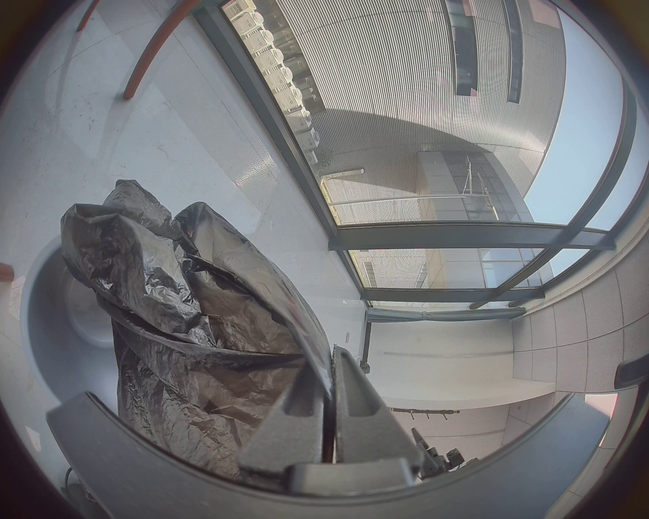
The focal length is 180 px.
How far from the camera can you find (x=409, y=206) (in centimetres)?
97.8

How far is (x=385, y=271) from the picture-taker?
6.058 ft

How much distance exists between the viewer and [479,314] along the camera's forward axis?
7.448 feet

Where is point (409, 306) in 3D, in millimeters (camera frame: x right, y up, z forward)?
(1374, -751, 2592)

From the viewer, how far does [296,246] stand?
0.858 metres

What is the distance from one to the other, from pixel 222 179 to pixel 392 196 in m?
0.851

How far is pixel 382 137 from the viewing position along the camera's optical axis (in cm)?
63.7

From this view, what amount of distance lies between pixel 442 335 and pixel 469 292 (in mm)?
1140

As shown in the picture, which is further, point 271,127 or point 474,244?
point 474,244

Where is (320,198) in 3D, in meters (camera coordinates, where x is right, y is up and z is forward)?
(-0.020, 0.354, 0.993)

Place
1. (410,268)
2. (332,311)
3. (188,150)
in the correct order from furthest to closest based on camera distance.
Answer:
1. (410,268)
2. (332,311)
3. (188,150)

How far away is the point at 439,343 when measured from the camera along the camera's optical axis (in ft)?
8.223

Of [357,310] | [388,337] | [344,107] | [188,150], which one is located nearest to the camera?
[188,150]

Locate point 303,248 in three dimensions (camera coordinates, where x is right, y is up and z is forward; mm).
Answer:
(-109, 58, 920)

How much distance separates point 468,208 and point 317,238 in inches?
38.33

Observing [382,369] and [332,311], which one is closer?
[332,311]

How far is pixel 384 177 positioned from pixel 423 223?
0.460 m

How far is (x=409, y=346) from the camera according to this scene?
265.9 cm

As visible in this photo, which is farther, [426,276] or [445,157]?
[426,276]

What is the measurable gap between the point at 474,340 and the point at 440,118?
3500mm

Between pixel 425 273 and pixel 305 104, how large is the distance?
184.6 centimetres

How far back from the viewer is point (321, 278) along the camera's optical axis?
1153 mm

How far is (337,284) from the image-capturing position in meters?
1.465
